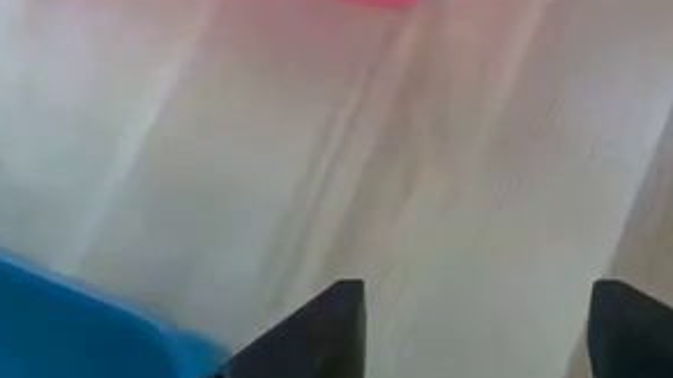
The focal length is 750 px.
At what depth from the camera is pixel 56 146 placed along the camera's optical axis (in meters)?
0.230

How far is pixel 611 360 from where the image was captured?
93mm

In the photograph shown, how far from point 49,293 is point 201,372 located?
0.051 meters

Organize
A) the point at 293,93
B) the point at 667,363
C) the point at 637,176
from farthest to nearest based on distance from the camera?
the point at 293,93, the point at 637,176, the point at 667,363

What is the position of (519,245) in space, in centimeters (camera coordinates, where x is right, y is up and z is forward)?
(5.0, -1.5, 20.0)

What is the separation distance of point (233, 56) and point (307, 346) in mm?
156

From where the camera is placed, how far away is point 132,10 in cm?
23.5

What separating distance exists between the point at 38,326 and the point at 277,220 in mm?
73

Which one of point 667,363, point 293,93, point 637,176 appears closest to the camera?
point 667,363

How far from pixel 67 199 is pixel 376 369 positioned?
0.335 ft

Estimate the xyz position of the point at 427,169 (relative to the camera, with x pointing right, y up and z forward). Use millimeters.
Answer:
(26, 6, 209)

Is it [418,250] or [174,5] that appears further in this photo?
[174,5]

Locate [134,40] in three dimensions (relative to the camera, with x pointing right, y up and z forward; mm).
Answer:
(-60, 45, 232)

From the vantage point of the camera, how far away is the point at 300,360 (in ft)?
0.257

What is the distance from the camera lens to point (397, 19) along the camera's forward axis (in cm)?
22.0

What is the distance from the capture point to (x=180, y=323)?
21.2 centimetres

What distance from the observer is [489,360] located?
195mm

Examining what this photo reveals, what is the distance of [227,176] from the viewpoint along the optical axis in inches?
8.61

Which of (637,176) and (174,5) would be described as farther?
(174,5)

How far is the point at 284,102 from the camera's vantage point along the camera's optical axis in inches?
8.68

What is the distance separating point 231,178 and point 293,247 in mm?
27

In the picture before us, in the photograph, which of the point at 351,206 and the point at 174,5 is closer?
the point at 351,206
